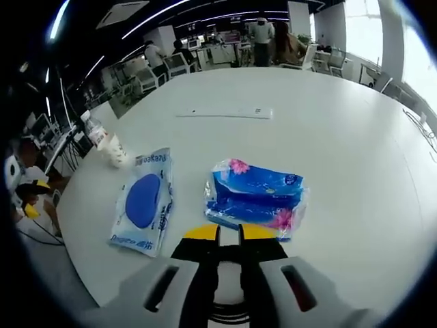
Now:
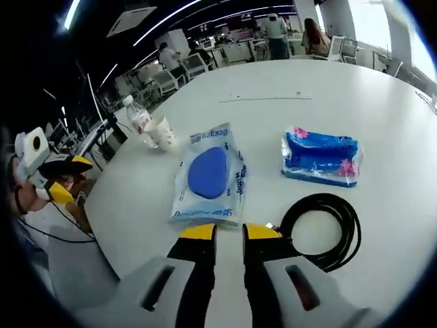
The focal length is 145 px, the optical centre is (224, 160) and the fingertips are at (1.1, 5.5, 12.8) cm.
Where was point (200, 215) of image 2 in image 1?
[126, 244]
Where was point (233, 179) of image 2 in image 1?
[159, 213]
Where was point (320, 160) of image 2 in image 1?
[251, 207]
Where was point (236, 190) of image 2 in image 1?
[158, 226]
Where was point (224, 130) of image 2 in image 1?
[164, 155]
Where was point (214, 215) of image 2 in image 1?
[136, 246]
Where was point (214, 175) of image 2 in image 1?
[145, 204]
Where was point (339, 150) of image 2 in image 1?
[275, 199]
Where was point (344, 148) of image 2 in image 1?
[281, 198]
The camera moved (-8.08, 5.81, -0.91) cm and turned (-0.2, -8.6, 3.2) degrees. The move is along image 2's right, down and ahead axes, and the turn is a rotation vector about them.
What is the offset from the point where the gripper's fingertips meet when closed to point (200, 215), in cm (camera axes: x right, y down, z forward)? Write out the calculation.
Same point in image 1: (126, 244)
Lens distortion: too large to triangulate
Depth by eye ≈ 18.2 cm
Right of the camera ≈ -3.3 cm
Down from the camera ≈ 7.4 cm
Offset = (right, down, depth) − fingertips = (-3.3, 7.4, 18.2) − (1.1, 5.5, 12.8) = (-4.4, 1.9, 5.4) cm
Between the fingers? no
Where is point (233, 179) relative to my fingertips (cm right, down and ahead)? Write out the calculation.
Same point in image 1: (159, 213)
Lens distortion: too large to triangulate
Depth by eye ≈ 22.3 cm
Right of the camera = (x − centre x) × depth ÷ focal length = (233 − 224) × 22.3 ÷ 145 = 1.4 cm
Down from the camera = (y − centre y) × depth ÷ focal length = (179 − 160) × 22.3 ÷ 145 = 2.9 cm
Offset = (right, down, depth) − fingertips = (1.4, 2.9, 22.3) − (1.1, 5.5, 12.8) = (0.3, -2.6, 9.5) cm
Between the fingers? no
